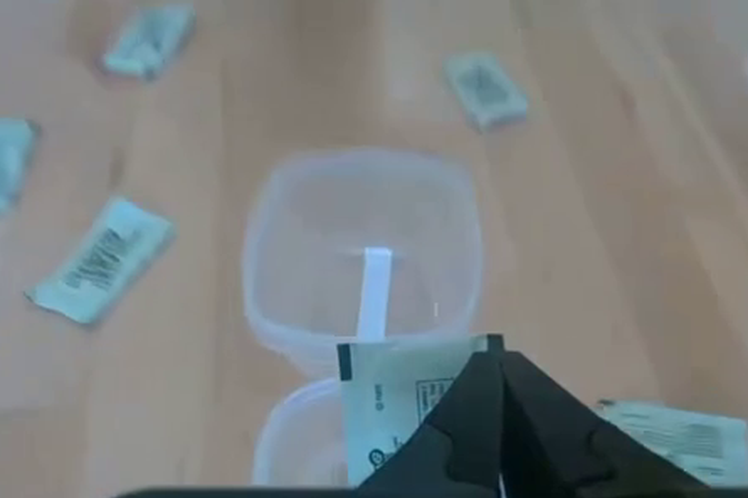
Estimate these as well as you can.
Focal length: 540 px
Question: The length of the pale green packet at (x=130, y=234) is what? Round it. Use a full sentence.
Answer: Based on the photo, the length of the pale green packet at (x=130, y=234) is estimated at 6 centimeters.

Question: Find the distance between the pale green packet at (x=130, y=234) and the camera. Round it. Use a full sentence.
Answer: Seen from the camera, the pale green packet at (x=130, y=234) lies at a depth of 26 centimeters.

